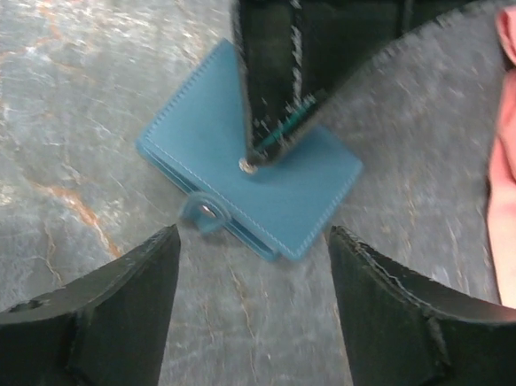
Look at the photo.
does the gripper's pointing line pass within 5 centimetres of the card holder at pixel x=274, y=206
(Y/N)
Y

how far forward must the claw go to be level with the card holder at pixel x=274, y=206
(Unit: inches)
1.5 inches

